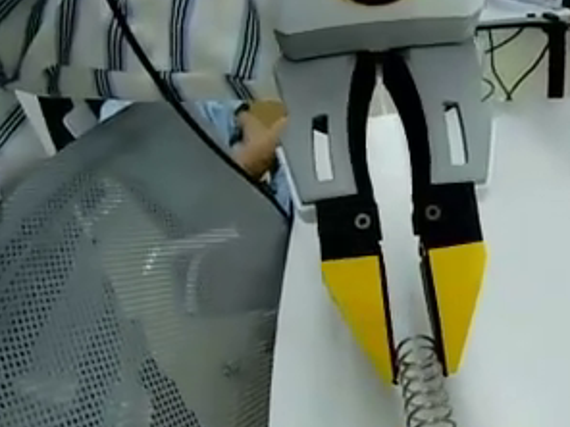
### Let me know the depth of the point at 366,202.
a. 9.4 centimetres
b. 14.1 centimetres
b. 14.1 centimetres

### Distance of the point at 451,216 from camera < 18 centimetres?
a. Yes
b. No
a. Yes

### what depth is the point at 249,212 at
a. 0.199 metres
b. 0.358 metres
b. 0.358 metres

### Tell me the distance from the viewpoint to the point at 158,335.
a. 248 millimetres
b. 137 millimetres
a. 248 millimetres

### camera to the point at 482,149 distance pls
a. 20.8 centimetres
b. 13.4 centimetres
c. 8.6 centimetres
b. 13.4 centimetres

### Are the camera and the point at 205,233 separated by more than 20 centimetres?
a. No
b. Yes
b. Yes

